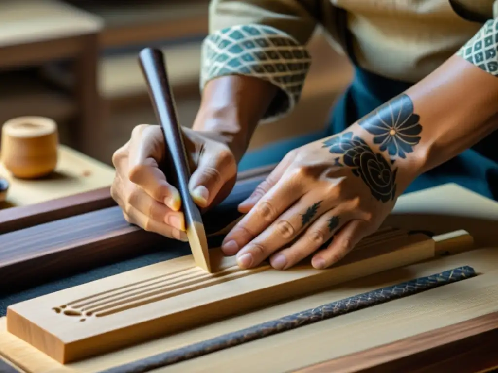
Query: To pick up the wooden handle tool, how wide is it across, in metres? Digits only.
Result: 0.017
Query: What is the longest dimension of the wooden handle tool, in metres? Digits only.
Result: 0.211
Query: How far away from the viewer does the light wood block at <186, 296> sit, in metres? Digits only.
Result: 1.019
